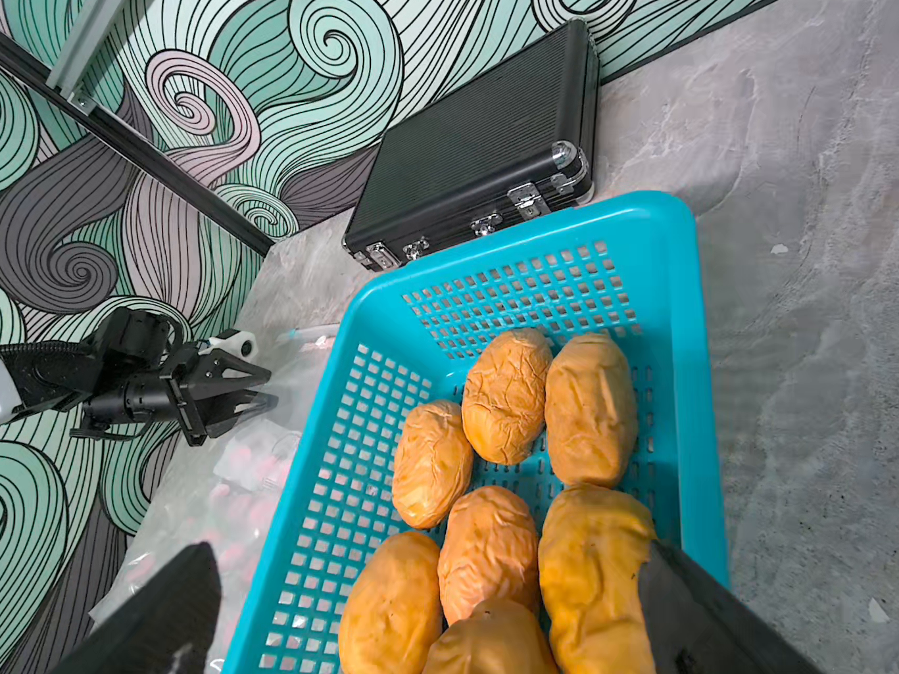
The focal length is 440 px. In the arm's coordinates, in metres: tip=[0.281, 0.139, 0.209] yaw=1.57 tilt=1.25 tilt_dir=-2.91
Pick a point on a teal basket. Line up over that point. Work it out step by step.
Teal basket: at (542, 234)
Spot straight below the gripper: (676, 665)
Offset right in the picture ~ 0.012 m, ignoring height (the point only appears left of the landing spot because of the viewpoint)
Offset up in the picture ~ 0.200 m
Picture right, in the arm's axes = (cos(yaw), sin(yaw)) = (cos(1.57), sin(1.57)) = (0.001, 1.000)
Picture up, in the arm's axes = (-sin(yaw), cos(yaw)) = (-1.000, 0.001)
Move = offset right * picture right + offset up * picture up = 0.012 * (0.001, 1.000) + 0.200 * (-1.000, 0.001) = (-0.200, 0.012) m
Target = tip + move = (0.281, 0.139) + (-0.200, 0.012) = (0.081, 0.151) m
Distance to move = sqrt((-0.200)**2 + 0.012**2) = 0.200 m
Lined up before the move (within 0.02 m)? 0.200 >= 0.02, so no
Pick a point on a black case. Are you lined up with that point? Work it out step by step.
Black case: at (476, 153)
Spot straight below the gripper: (676, 665)
Offset right in the picture ~ -0.044 m
Offset up in the picture ~ 0.394 m
Picture right, in the arm's axes = (cos(yaw), sin(yaw)) = (cos(1.57), sin(1.57)) = (0.001, 1.000)
Picture up, in the arm's axes = (-sin(yaw), cos(yaw)) = (-1.000, 0.001)
Move = offset right * picture right + offset up * picture up = -0.044 * (0.001, 1.000) + 0.394 * (-1.000, 0.001) = (-0.394, -0.044) m
Target = tip + move = (0.281, 0.139) + (-0.394, -0.044) = (-0.113, 0.095) m
Distance to move = sqrt((-0.394)**2 + (-0.044)**2) = 0.396 m
Lined up (within 0.02 m)? 0.396 >= 0.02, so no
